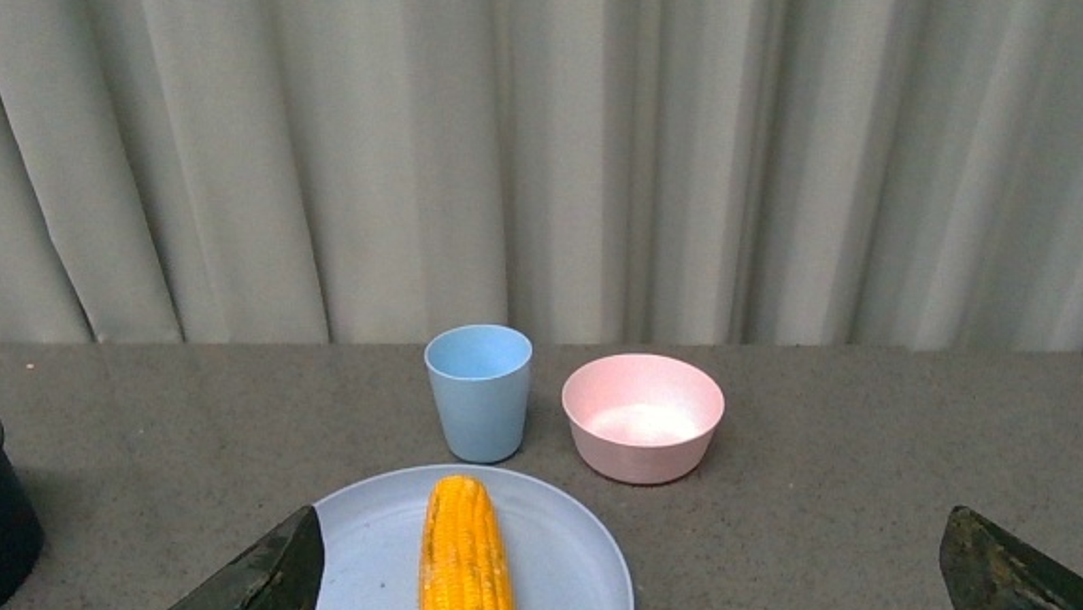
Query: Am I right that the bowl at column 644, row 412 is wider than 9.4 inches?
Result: No
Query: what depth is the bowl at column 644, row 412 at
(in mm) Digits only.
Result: 607
